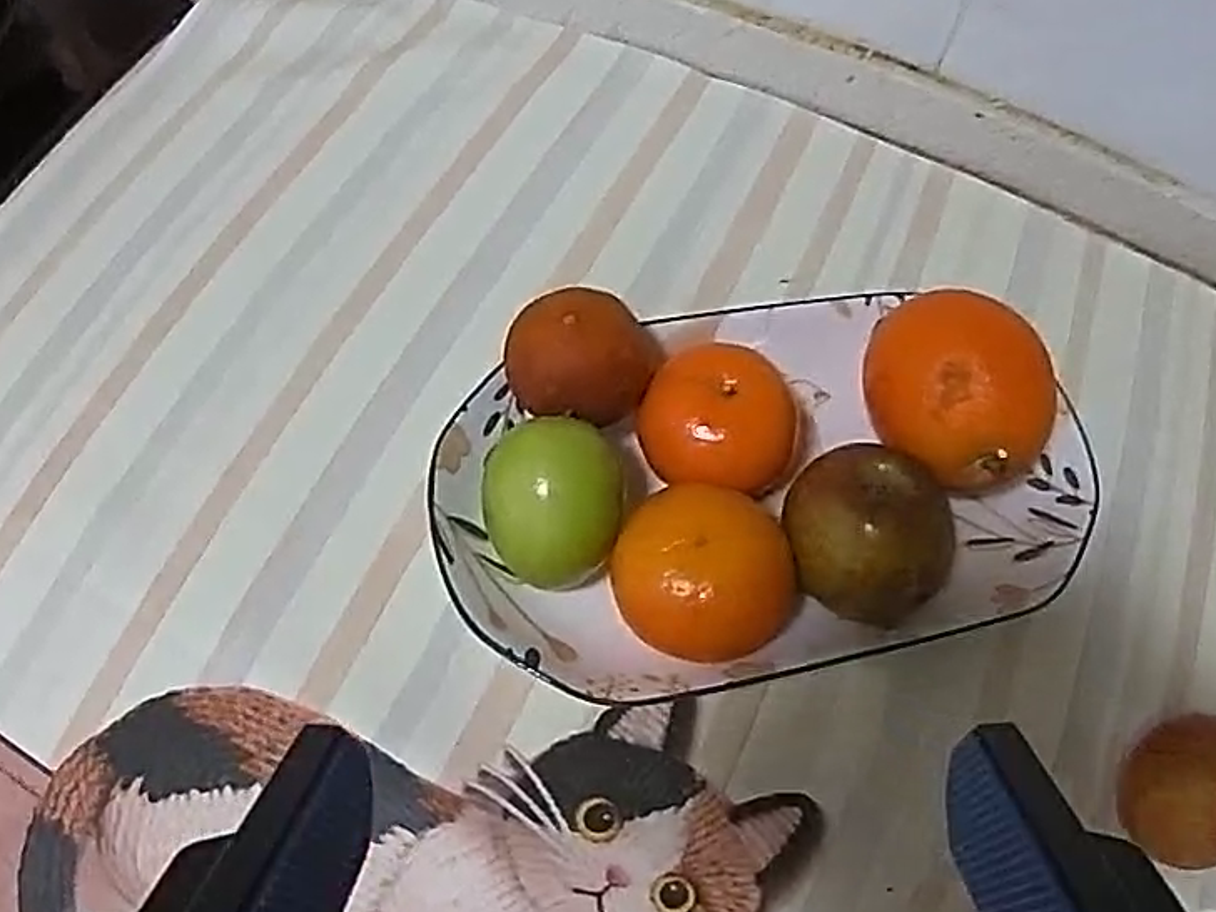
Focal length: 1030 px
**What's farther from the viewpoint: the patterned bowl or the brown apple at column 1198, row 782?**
patterned bowl

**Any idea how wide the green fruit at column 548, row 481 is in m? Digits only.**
0.050

